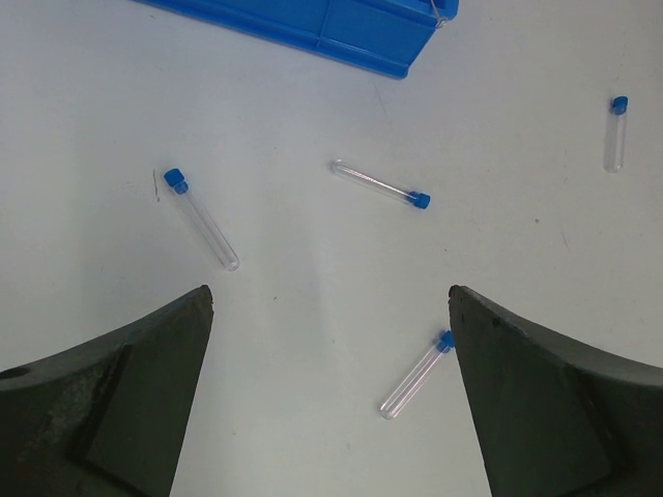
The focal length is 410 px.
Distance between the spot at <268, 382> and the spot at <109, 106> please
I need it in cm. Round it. 24 cm
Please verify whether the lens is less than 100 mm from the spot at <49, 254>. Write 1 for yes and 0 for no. 0
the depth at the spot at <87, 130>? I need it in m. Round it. 0.30 m
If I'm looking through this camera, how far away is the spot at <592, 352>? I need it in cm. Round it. 9 cm
